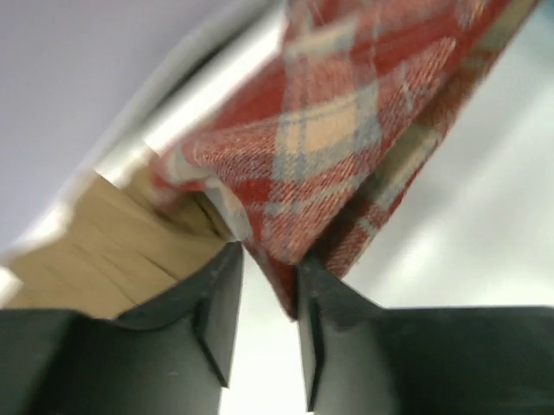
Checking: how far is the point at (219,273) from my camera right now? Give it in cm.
The depth is 10.5 centimetres.
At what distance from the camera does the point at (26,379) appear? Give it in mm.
Somewhere near 30 millimetres.
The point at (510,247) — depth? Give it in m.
That's 0.365 metres.
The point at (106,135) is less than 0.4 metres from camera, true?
no
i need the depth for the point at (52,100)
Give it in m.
Its depth is about 0.464 metres.
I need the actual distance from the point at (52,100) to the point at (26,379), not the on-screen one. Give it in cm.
approx 55.0 centimetres
